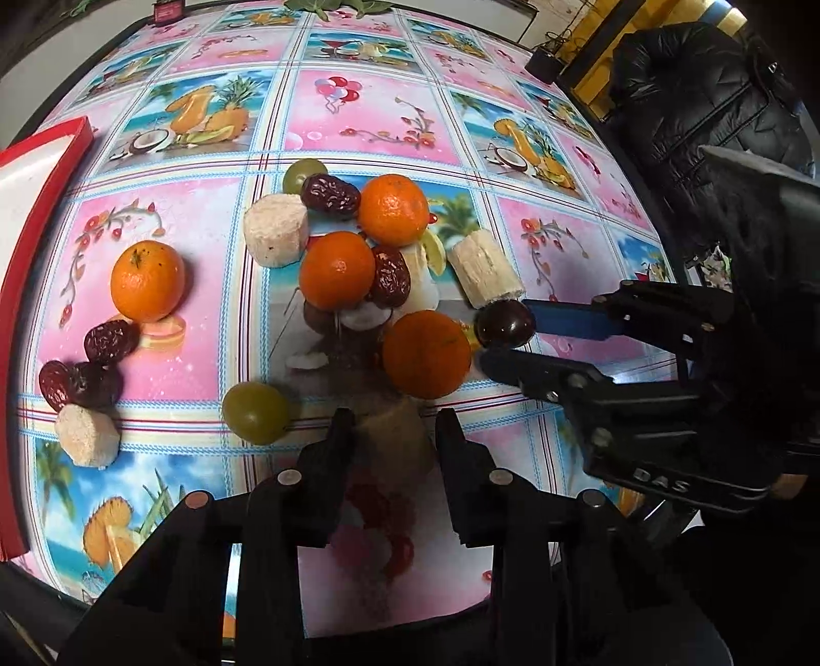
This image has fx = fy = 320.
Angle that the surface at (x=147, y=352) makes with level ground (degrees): 0
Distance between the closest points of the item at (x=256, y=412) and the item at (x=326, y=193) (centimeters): 7.7
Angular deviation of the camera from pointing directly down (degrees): 26
